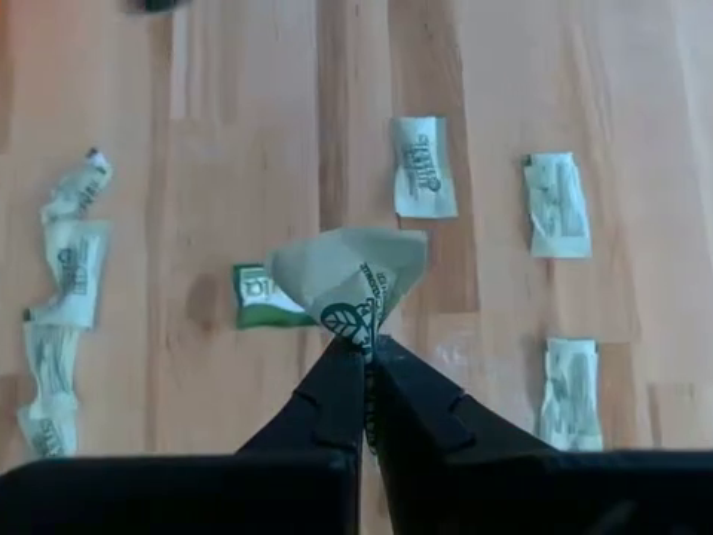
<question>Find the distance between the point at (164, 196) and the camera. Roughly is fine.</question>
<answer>Around 267 mm</answer>
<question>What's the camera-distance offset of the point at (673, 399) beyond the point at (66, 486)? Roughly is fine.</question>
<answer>Around 234 mm</answer>
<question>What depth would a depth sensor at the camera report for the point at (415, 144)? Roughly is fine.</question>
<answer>Around 279 mm</answer>
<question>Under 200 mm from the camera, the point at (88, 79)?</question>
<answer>No</answer>
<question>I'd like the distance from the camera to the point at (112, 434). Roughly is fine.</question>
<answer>Around 243 mm</answer>
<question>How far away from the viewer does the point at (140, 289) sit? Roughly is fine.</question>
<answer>Around 257 mm</answer>
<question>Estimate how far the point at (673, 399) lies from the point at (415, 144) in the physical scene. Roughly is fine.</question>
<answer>Around 196 mm</answer>
